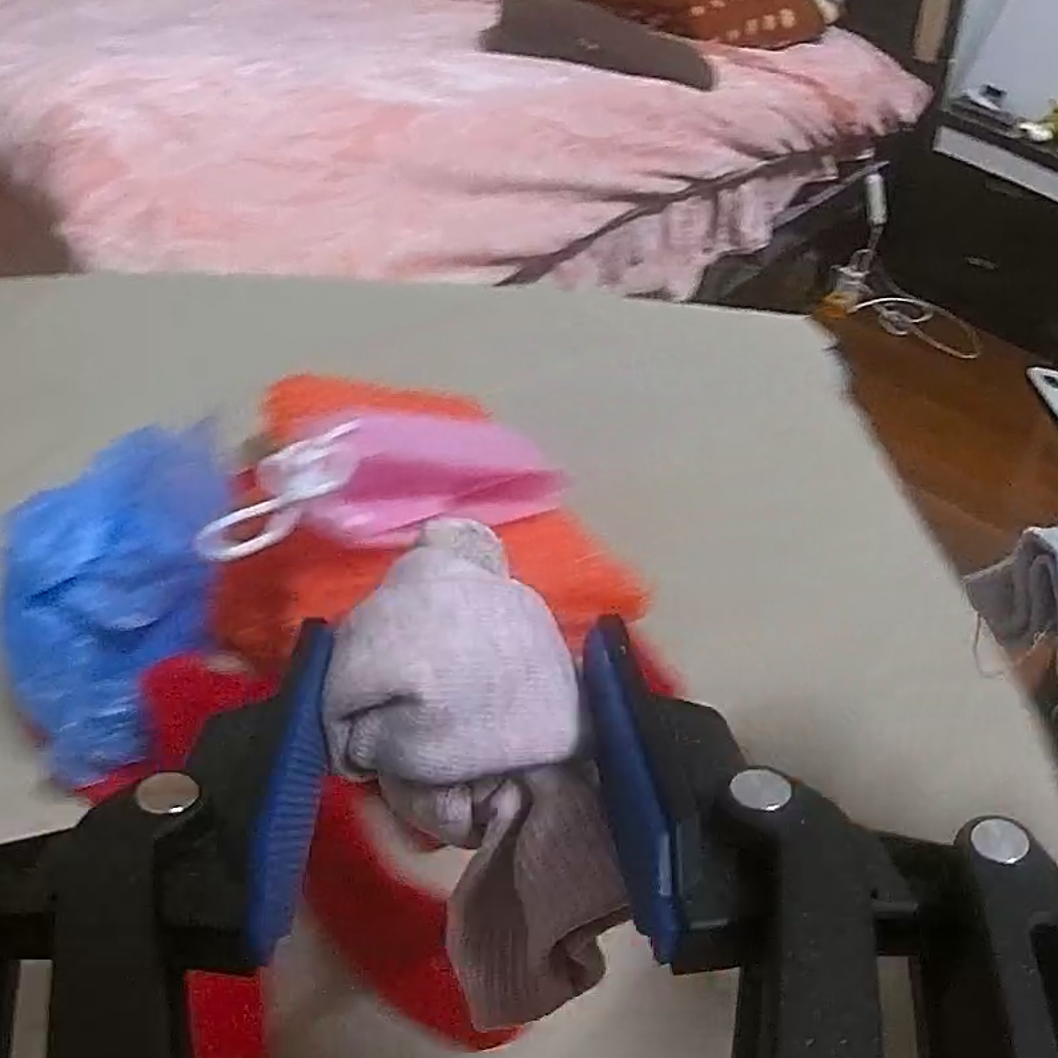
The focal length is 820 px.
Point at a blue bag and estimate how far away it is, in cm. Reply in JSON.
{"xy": [101, 591], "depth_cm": 18.5}
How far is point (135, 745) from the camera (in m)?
0.19
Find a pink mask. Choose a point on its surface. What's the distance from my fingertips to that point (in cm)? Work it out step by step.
Where the fingertips would meet: pixel (459, 640), depth ≈ 13.1 cm
Pink mask: pixel (367, 477), depth ≈ 21.7 cm
Ahead = object depth - fingertip depth = 21.7 - 13.1 = 8.6 cm
Right of the fingertips ≈ -2.5 cm
Down from the fingertips ≈ -2.2 cm
Total distance = sqrt(ahead^2 + right^2 + down^2) = sqrt(8.6^2 + (-2.5)^2 + (-2.2)^2) = 9.2 cm
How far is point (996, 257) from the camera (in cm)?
154.7
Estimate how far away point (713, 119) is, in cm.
100.2
